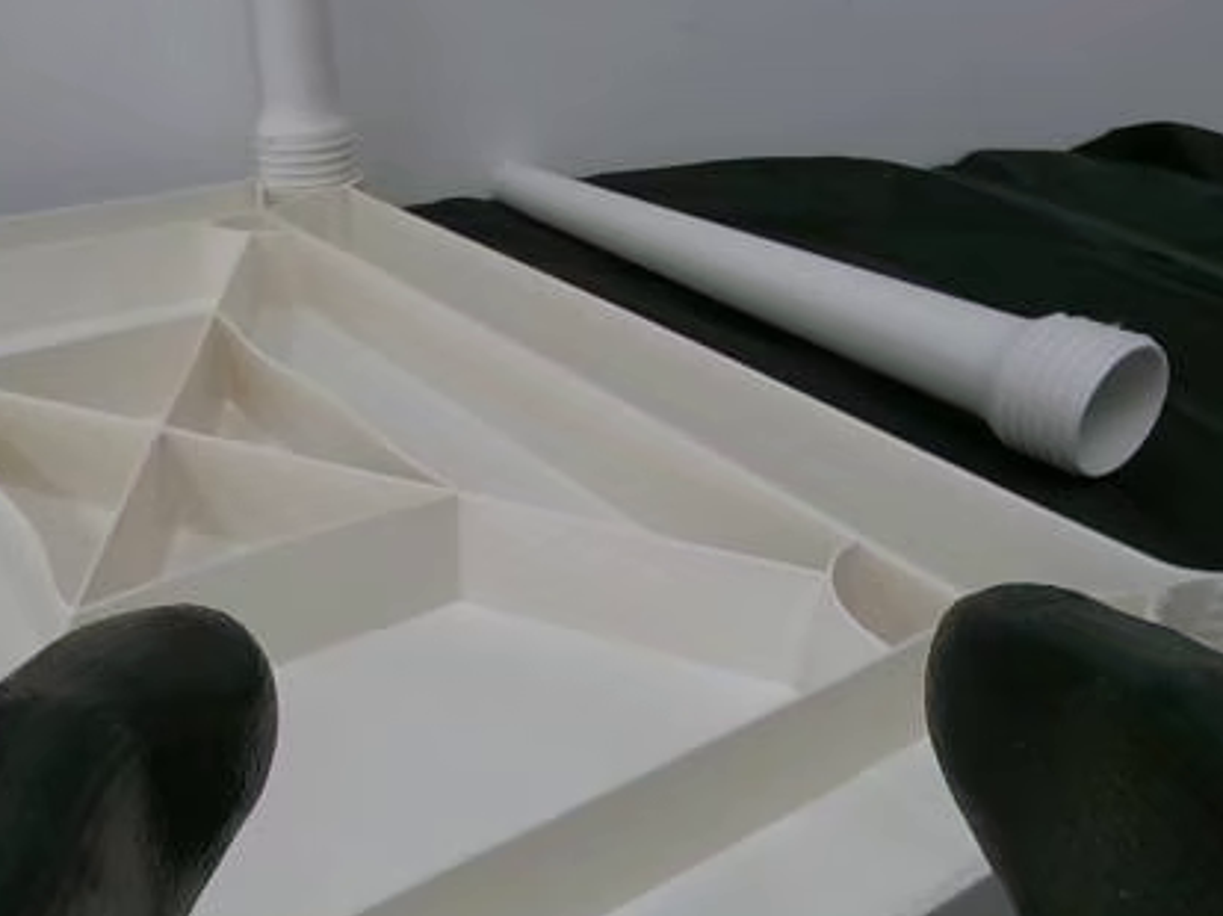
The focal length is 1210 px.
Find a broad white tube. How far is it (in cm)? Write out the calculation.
Location: (308, 146)
Edges: (254, 33), (330, 28)
Size in the image = √((330 - 254)² + (33 - 28)²) = 76 px
True size ≈ 3.5 cm
Depth = focal length · true size / size in the image = 1210 · 3.5 / 76 = 55.7 cm
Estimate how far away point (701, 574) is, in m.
0.284
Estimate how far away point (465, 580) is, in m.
0.318
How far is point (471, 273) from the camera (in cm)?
45.9
